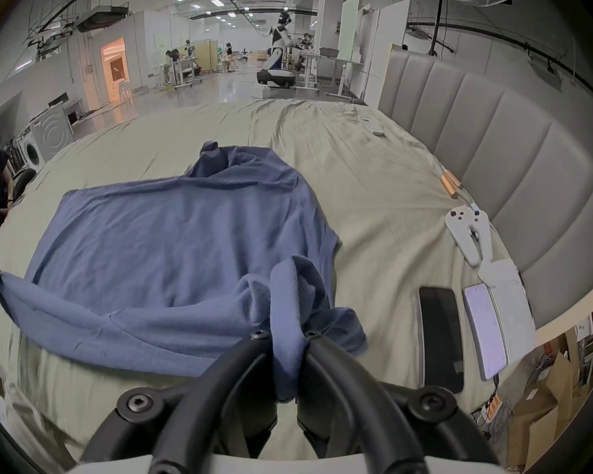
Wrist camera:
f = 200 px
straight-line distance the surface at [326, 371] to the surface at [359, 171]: 433 mm
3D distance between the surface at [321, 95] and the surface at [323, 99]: 311 mm
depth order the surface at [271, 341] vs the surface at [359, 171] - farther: the surface at [359, 171]
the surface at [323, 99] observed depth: 2721 mm
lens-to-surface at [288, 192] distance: 355 mm
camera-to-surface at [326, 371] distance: 63 mm
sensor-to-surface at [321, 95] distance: 2908 mm
